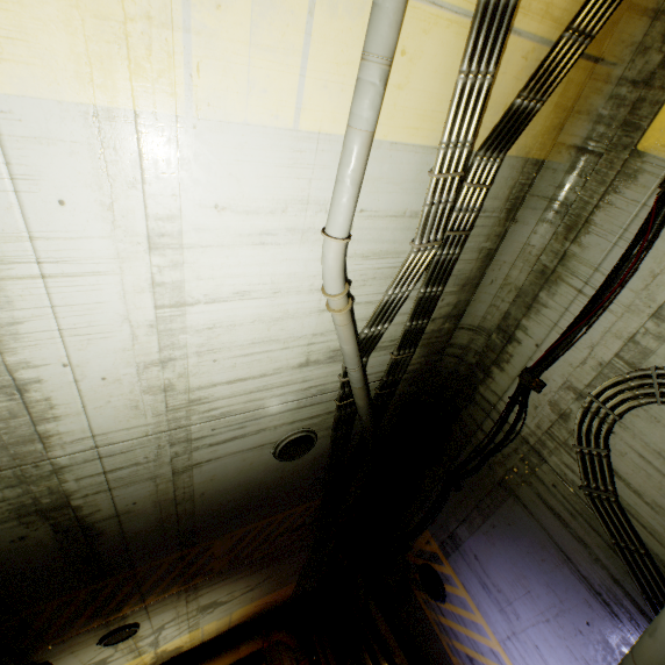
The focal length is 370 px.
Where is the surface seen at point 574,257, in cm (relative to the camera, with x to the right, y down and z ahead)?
(328, -102, 512)

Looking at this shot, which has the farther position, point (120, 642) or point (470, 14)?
point (120, 642)

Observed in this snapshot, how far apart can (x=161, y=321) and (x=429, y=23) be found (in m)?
3.64

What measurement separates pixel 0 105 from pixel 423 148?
3.47 metres

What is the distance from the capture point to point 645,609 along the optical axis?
4933 millimetres

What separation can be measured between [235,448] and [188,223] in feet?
12.4

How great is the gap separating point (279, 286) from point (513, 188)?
335cm

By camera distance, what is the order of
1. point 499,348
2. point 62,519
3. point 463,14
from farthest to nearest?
point 499,348
point 62,519
point 463,14

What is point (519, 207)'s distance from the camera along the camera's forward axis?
17.2 feet

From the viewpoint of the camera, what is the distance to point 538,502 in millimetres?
6082

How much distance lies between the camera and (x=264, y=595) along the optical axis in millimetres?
11849

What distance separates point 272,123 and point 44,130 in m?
1.61

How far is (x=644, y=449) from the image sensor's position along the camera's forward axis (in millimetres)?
4707

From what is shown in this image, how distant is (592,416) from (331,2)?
5547mm

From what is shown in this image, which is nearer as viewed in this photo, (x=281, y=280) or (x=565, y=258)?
(x=281, y=280)

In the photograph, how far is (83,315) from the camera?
3.38 metres

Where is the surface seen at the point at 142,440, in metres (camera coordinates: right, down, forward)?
(-2.48, 1.40, 4.77)

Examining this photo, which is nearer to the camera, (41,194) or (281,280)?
(41,194)

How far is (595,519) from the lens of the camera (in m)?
5.33

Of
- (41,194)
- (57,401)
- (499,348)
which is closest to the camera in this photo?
(41,194)

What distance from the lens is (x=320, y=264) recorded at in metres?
4.27

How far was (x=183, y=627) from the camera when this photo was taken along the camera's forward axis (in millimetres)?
10240

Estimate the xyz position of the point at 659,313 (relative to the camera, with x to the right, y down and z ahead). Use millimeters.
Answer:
(3790, -223, 4396)
